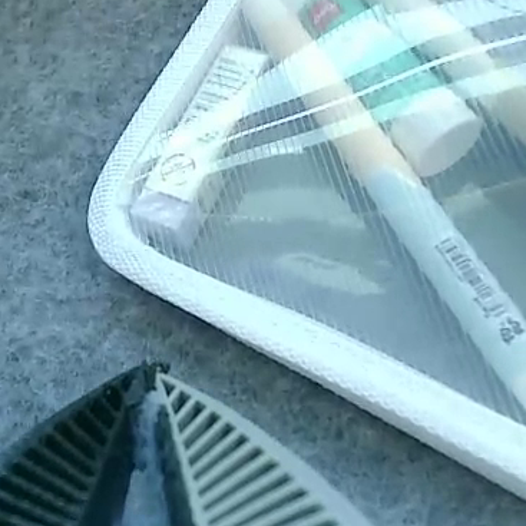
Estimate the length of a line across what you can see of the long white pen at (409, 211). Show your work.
Actual size ~ 1.3 cm
Endpoints: (391, 225), (430, 196)
Size in the image = sqrt((430 - 391)**2 + (225 - 196)**2) = 49 px
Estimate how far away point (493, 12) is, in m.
0.19
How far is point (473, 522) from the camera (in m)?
0.14
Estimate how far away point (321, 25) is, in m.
0.20
